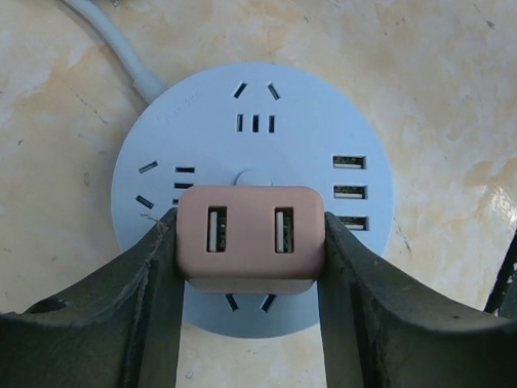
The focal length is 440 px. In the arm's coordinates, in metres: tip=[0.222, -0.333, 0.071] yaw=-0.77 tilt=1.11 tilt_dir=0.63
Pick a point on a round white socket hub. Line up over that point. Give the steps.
Round white socket hub: at (252, 123)
Spot straight below the gripper: (252, 221)
Error right in the picture: about 0.007 m
Error up in the picture: about 0.042 m
Picture right, in the arm's axes = (cos(yaw), sin(yaw)) = (cos(-0.77), sin(-0.77)) = (0.718, -0.696)
Picture up, in the arm's axes = (-sin(yaw), cos(yaw)) = (0.696, 0.718)
Move = error right * picture right + error up * picture up = 0.007 * (0.718, -0.696) + 0.042 * (0.696, 0.718) = (0.034, 0.025) m
Goal = tip + move = (0.222, -0.333) + (0.034, 0.025) = (0.256, -0.308) m
Distance to move = sqrt(0.034^2 + 0.025^2) = 0.042 m
Lined up to begin with (within 0.02 m)? 0.042 >= 0.02, so no
